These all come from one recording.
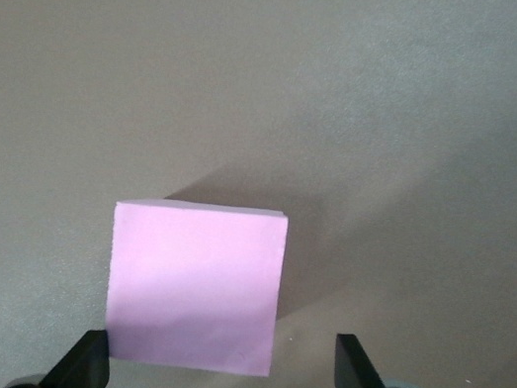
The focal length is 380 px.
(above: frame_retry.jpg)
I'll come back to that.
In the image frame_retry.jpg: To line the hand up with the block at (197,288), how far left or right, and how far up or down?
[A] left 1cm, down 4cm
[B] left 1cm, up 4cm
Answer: B
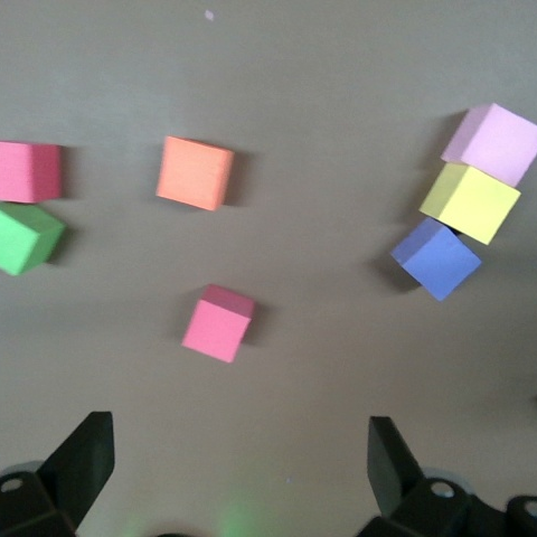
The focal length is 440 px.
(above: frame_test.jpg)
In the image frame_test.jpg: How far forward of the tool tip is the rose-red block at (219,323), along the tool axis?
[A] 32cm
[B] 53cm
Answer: A
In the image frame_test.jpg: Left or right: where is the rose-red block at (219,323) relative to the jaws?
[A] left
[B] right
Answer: A
